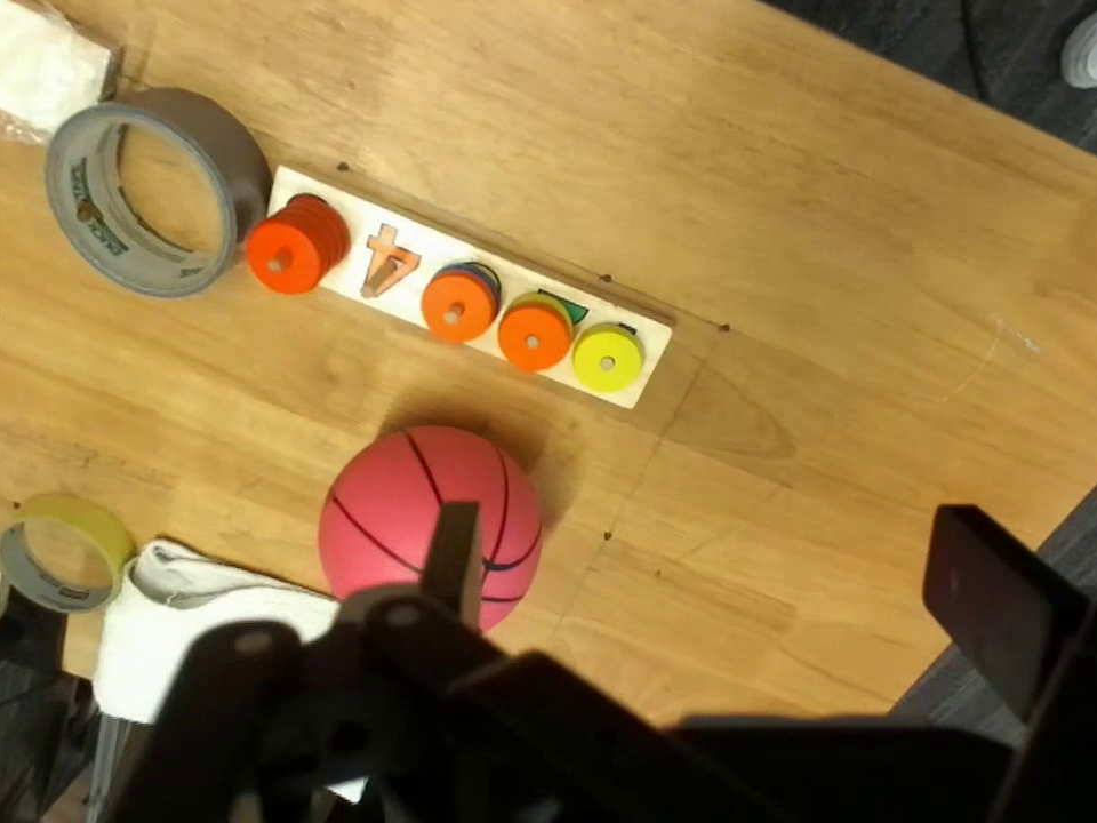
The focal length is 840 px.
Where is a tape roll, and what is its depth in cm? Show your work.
Position in the image: (131, 255)
Edges: (87, 260), (224, 109)
Apparent span = sqrt((224 - 87)**2 + (260 - 109)**2) = 204 px
Actual span ~ 9.8 cm
Distance from the camera = focal length * actual span / apparent span = 840 * 9.8 / 204 = 40.4 cm
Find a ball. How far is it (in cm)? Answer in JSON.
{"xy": [432, 464], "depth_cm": 41.5}
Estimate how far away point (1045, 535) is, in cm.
48.7
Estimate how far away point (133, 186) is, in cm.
43.5
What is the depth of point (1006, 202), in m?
0.397
